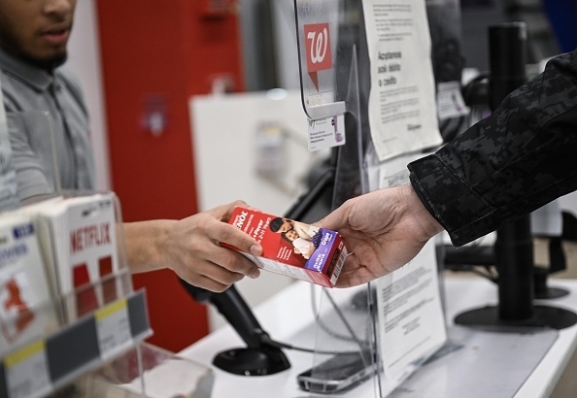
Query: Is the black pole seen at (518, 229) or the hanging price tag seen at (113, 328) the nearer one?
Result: Should be the hanging price tag.
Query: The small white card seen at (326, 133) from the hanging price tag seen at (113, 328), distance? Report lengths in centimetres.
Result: 42 cm or so.
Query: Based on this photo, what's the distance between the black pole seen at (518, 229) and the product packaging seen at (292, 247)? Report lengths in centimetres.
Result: Close to 57 cm.
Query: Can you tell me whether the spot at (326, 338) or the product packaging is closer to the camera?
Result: It's the product packaging.
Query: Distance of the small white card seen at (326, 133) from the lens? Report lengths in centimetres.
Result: 151 cm, roughly.
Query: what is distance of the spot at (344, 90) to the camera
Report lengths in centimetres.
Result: Roughly 155 cm.
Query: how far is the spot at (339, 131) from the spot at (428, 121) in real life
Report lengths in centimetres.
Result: 24 cm or so.
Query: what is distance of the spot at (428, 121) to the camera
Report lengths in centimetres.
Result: Approximately 175 cm.
